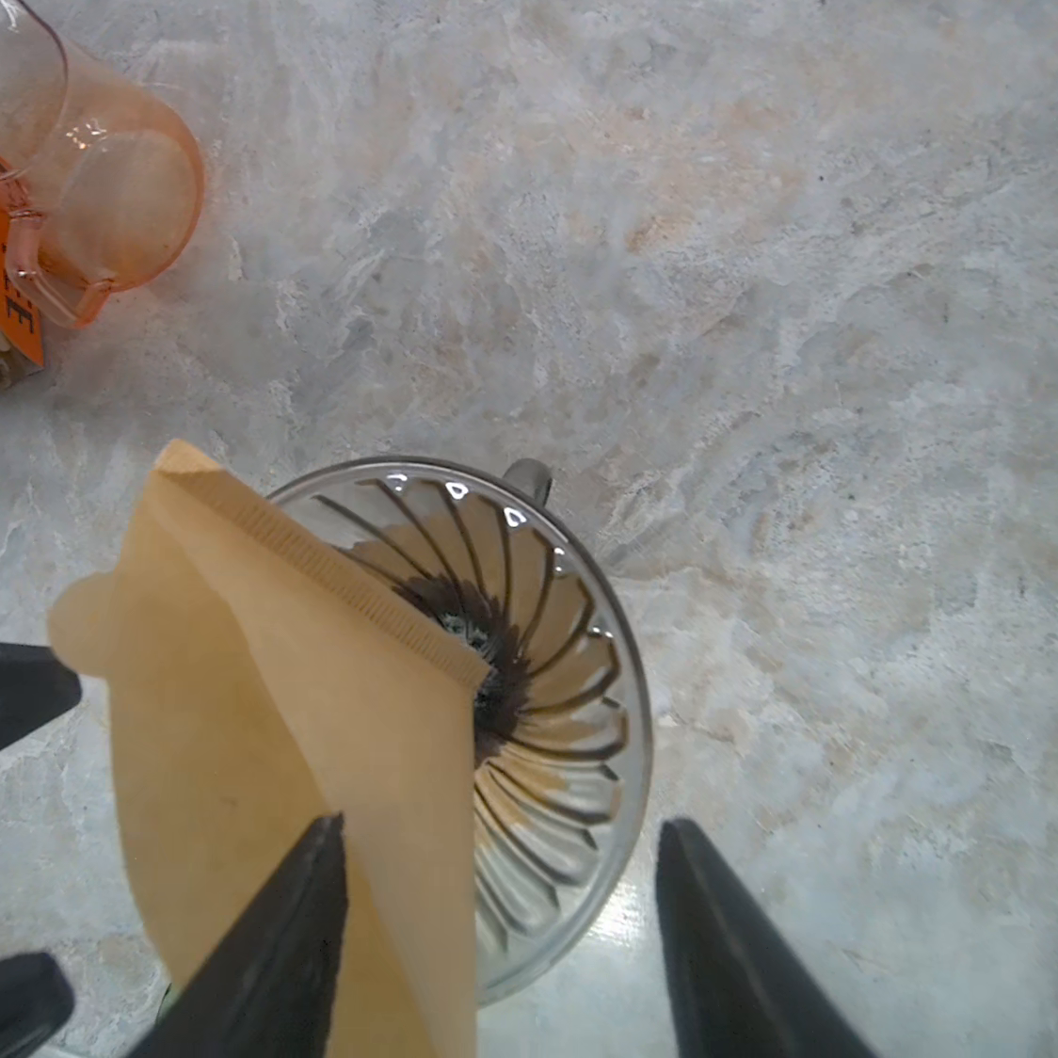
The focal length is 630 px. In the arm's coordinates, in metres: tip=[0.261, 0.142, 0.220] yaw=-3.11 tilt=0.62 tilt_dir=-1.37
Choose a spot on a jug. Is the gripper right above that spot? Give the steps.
Jug: pixel (82, 153)
Going straight down, the gripper lands at: (551, 673)
Gap right in the picture ~ -0.259 m
Gap up in the picture ~ 0.268 m
Picture right, in the arm's axes = (cos(yaw), sin(yaw)) = (cos(-3.11), sin(-3.11)) = (-1.000, -0.032)
Picture up, in the arm's axes = (-sin(yaw), cos(yaw)) = (0.032, -1.000)
Move = gap right * picture right + gap up * picture up = -0.259 * (-1.000, -0.032) + 0.268 * (0.032, -1.000) = (0.268, -0.260) m
Target = tip + move = (0.261, 0.142) + (0.268, -0.260) = (0.529, -0.118) m
Distance to move = sqrt(0.268**2 + (-0.260)**2) = 0.373 m
Lined up (within 0.02 m)? 0.373 >= 0.02, so no
